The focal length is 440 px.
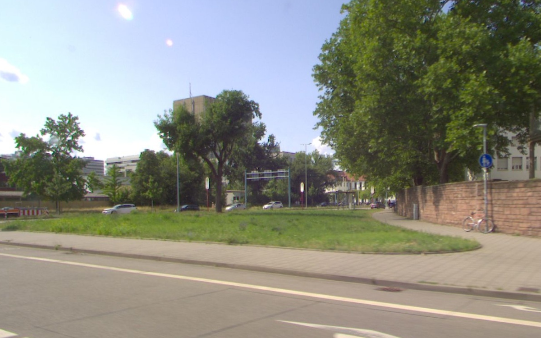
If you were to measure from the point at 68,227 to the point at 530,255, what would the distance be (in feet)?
67.9

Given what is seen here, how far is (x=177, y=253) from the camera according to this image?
45.5ft

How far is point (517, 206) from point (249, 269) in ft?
39.6

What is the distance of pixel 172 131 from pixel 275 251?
28592 millimetres

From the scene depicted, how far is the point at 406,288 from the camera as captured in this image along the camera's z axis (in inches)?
331

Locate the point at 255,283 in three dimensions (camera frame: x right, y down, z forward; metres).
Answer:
(-0.31, 2.33, 9.30)

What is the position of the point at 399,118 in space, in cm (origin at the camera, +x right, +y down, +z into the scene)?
(907, -344, 3054)

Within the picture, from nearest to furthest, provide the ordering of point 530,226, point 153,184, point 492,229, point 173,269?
1. point 173,269
2. point 530,226
3. point 492,229
4. point 153,184

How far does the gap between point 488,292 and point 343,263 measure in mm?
4108

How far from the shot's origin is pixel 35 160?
6911cm

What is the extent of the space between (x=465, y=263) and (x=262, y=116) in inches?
1269

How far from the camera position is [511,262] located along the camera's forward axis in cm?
1035

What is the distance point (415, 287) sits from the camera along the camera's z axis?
27.3ft

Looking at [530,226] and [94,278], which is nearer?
[94,278]

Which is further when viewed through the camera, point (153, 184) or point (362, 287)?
point (153, 184)

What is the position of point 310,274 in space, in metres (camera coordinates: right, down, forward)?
(0.93, 2.33, 9.96)

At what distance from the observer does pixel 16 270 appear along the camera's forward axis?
1172cm

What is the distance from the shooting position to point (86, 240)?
62.2 ft

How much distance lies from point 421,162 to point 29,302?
36.8 metres

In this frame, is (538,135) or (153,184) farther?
(153,184)

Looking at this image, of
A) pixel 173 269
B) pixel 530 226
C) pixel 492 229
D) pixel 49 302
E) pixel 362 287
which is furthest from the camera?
pixel 492 229

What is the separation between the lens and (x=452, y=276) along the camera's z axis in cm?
887

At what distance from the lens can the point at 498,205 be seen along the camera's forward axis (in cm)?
1804
